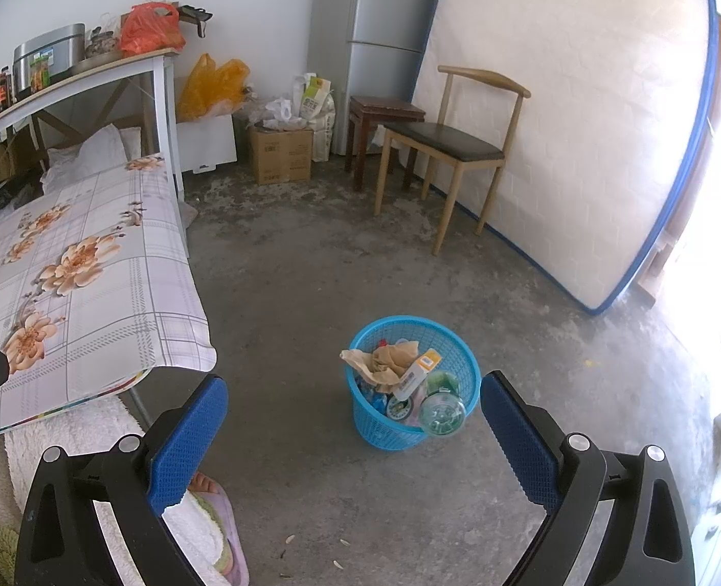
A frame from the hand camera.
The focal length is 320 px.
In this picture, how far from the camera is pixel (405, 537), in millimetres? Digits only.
479
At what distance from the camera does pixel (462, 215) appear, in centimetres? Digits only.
145.0
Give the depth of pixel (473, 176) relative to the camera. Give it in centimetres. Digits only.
135.4
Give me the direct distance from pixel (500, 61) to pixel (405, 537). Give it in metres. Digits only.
1.694
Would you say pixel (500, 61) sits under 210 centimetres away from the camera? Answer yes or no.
Yes
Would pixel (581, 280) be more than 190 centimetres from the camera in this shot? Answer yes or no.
No
